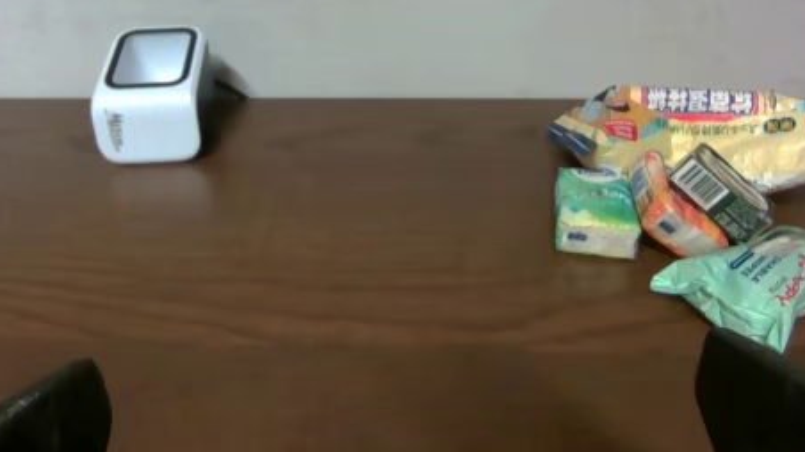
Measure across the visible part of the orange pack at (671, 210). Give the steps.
True size: about 3.3 cm
Opposite edges: (647, 230), (686, 199)
Size in pixels = sqrt((686 - 647)^2 + (230 - 199)^2) = 50 px
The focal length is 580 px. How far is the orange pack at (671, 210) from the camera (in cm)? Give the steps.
Distance from the camera = focal length * true size / size in pixels = 580 * 3.3 / 50 = 38.3 cm
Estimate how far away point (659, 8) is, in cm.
54.7
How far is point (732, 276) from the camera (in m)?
0.32
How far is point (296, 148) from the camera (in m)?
0.53
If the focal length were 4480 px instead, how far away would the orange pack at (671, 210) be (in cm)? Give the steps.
Distance from the camera = focal length * true size / size in pixels = 4480 * 3.3 / 50 = 295.7 cm
